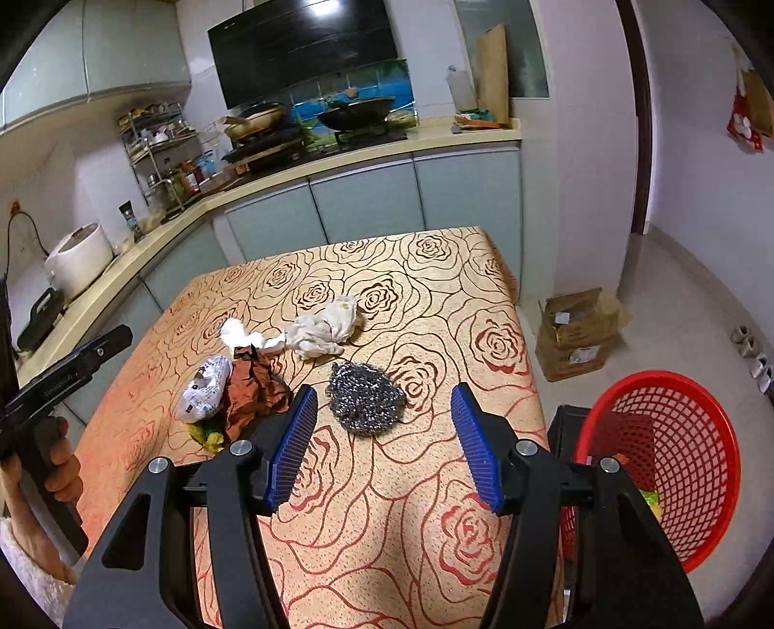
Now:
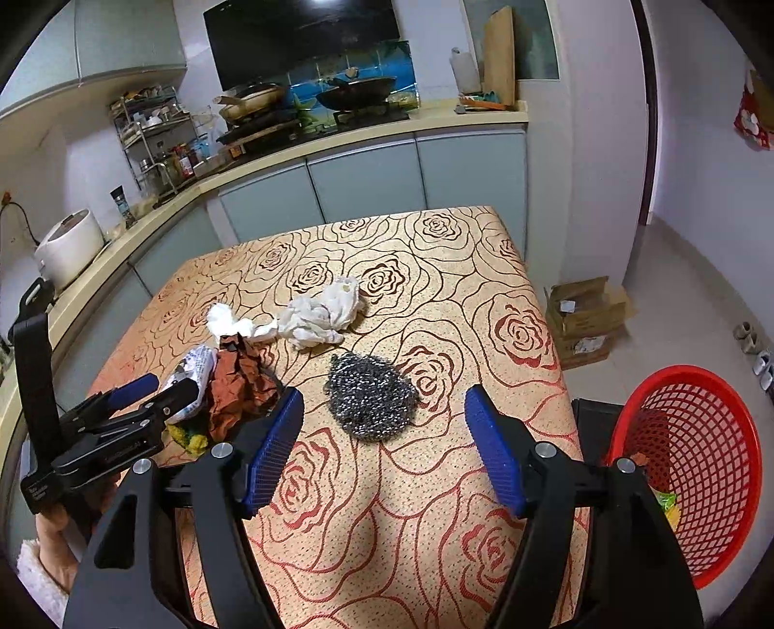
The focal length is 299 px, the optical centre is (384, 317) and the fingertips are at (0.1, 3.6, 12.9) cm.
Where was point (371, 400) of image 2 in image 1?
[364, 400]
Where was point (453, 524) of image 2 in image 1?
[433, 505]
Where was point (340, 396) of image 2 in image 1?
[339, 396]
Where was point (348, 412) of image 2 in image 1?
[345, 409]
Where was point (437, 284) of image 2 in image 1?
[426, 301]
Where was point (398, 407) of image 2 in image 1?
[387, 406]
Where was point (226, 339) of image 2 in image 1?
[241, 350]
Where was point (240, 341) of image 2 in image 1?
[253, 352]
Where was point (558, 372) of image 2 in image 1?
[530, 378]
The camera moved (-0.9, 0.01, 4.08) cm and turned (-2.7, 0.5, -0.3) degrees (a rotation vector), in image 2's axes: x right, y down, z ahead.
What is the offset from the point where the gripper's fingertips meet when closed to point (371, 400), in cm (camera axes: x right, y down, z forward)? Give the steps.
Same point in image 1: (364, 400)
Lens distortion: small
Without the rotation = (364, 400) rotated by (2.7, -0.5, 0.3) degrees = (361, 385)
Shift in y = 385 − 400 = -15 px
Pixels from centre = 385 − 317 = 68 px
Depth = (focal length × move down − pixels from centre × move ahead) ÷ shift = (299 × 0.01 − 68 × 4.08) ÷ (-15) = (2.99 − 277.44) ÷ (-15) = -274.45 ÷ (-15) = 18.3 cm
Right of the camera = (x − centre x) × depth ÷ focal length = (371 − 384) × 18.3 ÷ 299 = -0.8 cm
Down from the camera = (y − centre y) × depth ÷ focal length = (400 − 317) × 18.3 ÷ 299 = 5.1 cm
From the fingertips = (right, down, depth) − fingertips = (-0.8, 5.1, 18.3) − (0.1, 3.6, 12.9) = (-0.9, 1.5, 5.4) cm
If I closed now, would that point be between the fingertips? no
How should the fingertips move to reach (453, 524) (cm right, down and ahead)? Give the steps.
Same point in image 1: (433, 505)
Lens distortion: too large to triangulate
Depth by eye ≈ 14.4 cm
Right of the camera ≈ 4.1 cm
Down from the camera ≈ 12.4 cm
From the fingertips = (right, down, depth) − fingertips = (4.1, 12.4, 14.4) − (0.1, 3.6, 12.9) = (4.0, 8.8, 1.5) cm
If I closed now, would that point be between the fingertips? no
